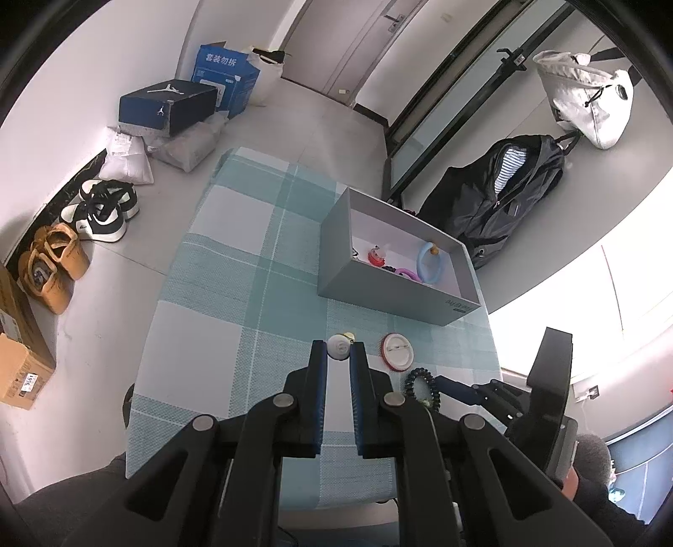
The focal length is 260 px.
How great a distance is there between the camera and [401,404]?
75 mm

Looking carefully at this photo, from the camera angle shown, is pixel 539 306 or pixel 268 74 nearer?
pixel 539 306

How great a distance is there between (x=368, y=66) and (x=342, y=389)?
248.6 cm

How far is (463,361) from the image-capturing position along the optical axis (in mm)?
304

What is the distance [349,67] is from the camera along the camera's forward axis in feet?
5.504

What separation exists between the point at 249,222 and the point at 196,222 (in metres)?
0.055

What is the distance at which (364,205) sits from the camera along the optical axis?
0.894ft

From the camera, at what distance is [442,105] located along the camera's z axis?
1033 mm

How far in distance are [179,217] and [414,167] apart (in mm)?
936

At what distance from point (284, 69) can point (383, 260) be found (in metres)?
2.450

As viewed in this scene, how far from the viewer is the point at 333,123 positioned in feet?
5.177

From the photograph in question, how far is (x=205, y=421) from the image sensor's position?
2.54 inches

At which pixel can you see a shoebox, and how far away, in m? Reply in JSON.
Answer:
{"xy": [168, 105], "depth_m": 0.528}

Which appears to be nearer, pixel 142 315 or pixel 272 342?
pixel 272 342

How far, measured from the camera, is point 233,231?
23.4 cm

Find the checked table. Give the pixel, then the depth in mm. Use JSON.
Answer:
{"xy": [236, 294], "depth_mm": 207}

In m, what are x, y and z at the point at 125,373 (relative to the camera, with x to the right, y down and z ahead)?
(-0.480, 0.196, 0.421)

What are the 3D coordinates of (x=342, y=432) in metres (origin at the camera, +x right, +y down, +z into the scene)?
(0.005, 0.121, 0.192)

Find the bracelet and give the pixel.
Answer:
[422,386]

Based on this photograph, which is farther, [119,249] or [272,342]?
[119,249]

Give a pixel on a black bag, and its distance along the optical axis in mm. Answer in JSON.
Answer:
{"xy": [505, 202], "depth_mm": 474}
